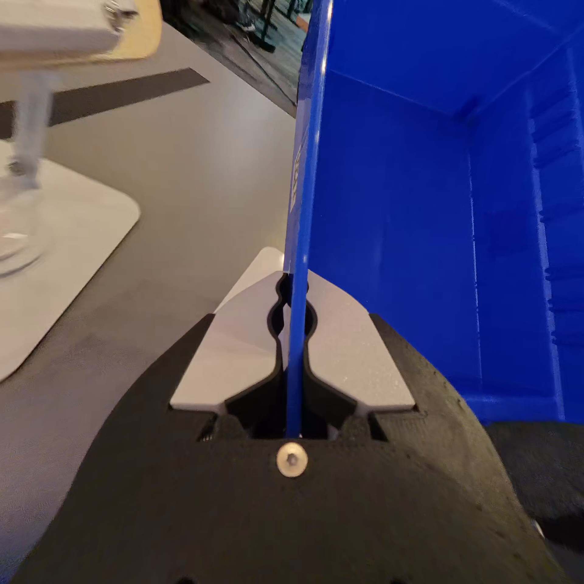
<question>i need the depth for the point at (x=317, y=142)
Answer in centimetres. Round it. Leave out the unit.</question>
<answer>10</answer>
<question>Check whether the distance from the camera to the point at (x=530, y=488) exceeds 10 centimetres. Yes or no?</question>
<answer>yes</answer>
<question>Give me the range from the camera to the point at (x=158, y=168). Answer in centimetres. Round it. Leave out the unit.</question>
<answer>34</answer>
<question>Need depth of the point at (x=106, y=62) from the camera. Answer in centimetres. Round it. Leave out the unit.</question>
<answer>17</answer>
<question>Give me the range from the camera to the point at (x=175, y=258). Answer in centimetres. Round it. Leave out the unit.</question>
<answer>29</answer>
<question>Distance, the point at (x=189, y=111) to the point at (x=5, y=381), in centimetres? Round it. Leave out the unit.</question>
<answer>47</answer>
